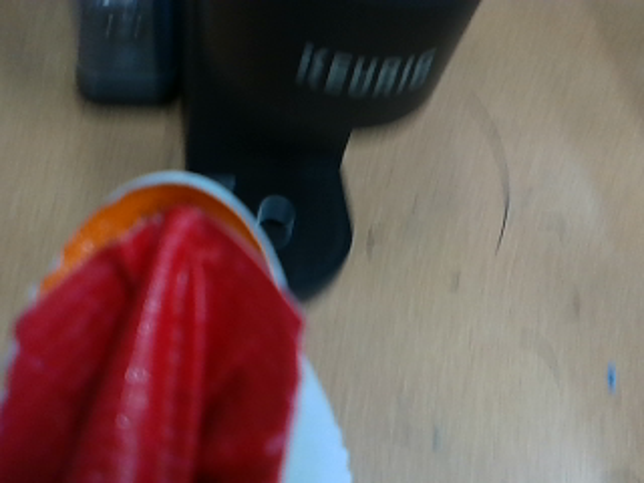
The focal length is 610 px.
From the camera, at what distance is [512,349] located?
1.551 ft

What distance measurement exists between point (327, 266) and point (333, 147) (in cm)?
9.3

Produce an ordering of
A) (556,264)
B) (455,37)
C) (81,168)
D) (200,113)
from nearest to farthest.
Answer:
1. (455,37)
2. (200,113)
3. (81,168)
4. (556,264)

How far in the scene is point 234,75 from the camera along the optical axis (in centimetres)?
26.8

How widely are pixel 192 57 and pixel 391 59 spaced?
0.593 ft

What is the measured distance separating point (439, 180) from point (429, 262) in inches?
3.32

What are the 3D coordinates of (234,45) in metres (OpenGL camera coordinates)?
(-0.040, 0.081, -0.256)

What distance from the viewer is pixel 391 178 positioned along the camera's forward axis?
52.7 centimetres

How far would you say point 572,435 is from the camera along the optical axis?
0.449m

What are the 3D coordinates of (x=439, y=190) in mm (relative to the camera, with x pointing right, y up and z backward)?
(93, 44, -533)

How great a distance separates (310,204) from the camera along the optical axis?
460 mm

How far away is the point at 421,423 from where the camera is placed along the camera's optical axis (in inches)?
16.87

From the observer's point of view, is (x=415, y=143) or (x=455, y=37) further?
(x=415, y=143)

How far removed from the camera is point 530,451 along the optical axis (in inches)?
17.16

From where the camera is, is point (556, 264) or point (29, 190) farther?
point (556, 264)

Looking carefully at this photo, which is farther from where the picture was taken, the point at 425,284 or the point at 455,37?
the point at 425,284

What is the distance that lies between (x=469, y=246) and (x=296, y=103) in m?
0.288

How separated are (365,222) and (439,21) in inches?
10.84

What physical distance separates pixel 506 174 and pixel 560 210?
0.057 meters

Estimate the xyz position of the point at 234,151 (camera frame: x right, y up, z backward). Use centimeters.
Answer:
(-7.1, 6.5, -44.7)

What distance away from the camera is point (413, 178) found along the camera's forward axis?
1.748 ft

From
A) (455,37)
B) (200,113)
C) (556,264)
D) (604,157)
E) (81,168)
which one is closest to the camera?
(455,37)

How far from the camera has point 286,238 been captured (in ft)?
1.452
